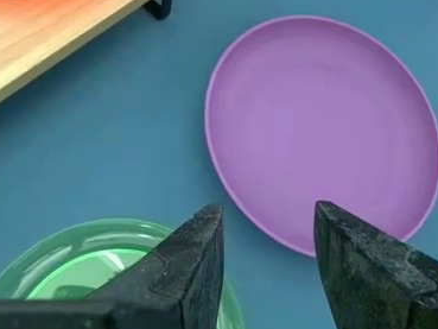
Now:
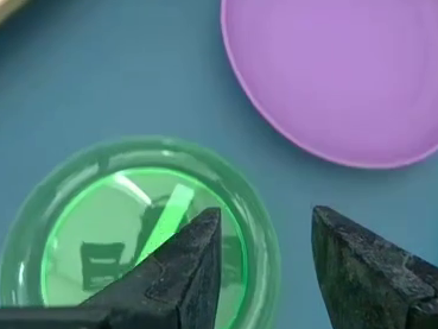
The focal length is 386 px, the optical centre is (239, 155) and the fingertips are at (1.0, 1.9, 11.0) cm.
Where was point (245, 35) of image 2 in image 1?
[226, 128]
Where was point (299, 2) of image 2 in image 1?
[278, 101]
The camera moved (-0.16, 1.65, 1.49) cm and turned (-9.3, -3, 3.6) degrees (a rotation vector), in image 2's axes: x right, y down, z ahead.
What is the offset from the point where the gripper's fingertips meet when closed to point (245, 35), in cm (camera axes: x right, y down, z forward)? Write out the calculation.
Match in image 1: (226, 128)
Lens distortion: small
With the camera's turn undone = (226, 128) rotated by (9.3, 3, -3.6) degrees = (242, 64)
Shift in y = 64 − 35 = 29 px
Pixels from centre = 64 − 155 = -91 px
Depth = (focal length × move down − pixels from centre × move ahead) / shift = (386 × 1.65 − (-91) × 1.49) / 29 = (636.9 − (-135.59)) / 29 = 772.49 / 29 = 26.6 cm
Right of the camera = (x − centre x) × depth / focal length = (245 − 239) × 26.6 / 386 = 0.4 cm
Down from the camera = (y − centre y) × depth / focal length = (35 − 155) × 26.6 / 386 = -8.3 cm
Offset = (right, down, depth) − fingertips = (0.4, -8.3, 26.6) − (1.0, 1.9, 11.0) = (-0.6, -10.2, 15.6) cm
Between the fingers? no
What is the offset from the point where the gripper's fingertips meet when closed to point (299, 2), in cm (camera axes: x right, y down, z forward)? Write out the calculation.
Match in image 1: (278, 101)
Lens distortion: small
With the camera's turn undone = (278, 101) rotated by (9.3, 3, -3.6) degrees = (295, 31)
Shift in y = 31 − 2 = 29 px
Pixels from centre = 31 − 155 = -124 px
Depth = (focal length × move down − pixels from centre × move ahead) / shift = (386 × 1.65 − (-124) × 1.49) / 29 = (636.9 − (-184.76)) / 29 = 821.66 / 29 = 28.3 cm
Right of the camera = (x − centre x) × depth / focal length = (299 − 239) × 28.3 / 386 = 4.4 cm
Down from the camera = (y − centre y) × depth / focal length = (2 − 155) × 28.3 / 386 = -11.2 cm
Offset = (right, down, depth) − fingertips = (4.4, -11.2, 28.3) − (1.0, 1.9, 11.0) = (3.4, -13.1, 17.3) cm
Between the fingers? no
